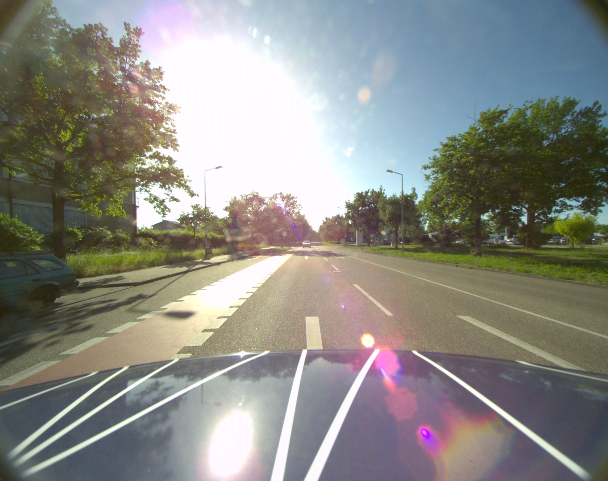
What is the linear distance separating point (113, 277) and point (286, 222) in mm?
30127

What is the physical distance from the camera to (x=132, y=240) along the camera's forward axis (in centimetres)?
2484

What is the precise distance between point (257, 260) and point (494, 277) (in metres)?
15.9

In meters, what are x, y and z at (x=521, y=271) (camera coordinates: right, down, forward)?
(10.07, 1.33, 9.96)

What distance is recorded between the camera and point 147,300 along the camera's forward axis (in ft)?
21.8

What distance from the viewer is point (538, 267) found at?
1061 centimetres

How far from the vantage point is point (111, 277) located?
34.3 ft

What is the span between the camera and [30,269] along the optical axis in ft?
17.8

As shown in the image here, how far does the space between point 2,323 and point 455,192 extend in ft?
62.7

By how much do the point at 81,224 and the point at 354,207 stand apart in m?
33.0

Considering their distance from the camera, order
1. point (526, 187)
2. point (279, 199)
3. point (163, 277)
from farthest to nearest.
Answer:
point (279, 199), point (526, 187), point (163, 277)

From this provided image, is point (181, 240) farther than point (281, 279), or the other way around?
point (181, 240)

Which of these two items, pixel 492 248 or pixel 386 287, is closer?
pixel 386 287

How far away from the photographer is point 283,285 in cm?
804

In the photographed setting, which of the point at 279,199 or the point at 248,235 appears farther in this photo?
the point at 248,235

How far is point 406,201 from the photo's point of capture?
26.0 meters

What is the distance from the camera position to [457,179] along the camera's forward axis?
13.5 metres

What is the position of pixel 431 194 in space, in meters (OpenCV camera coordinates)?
(9.61, -3.71, 16.26)

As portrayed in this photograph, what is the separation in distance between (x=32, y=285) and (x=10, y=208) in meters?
16.7

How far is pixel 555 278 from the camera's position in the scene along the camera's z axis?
8.51 m

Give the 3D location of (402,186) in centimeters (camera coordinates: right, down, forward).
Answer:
(985, -565, 2157)

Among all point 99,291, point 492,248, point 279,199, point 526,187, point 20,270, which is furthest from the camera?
point 279,199

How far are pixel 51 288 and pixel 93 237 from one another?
1554 cm
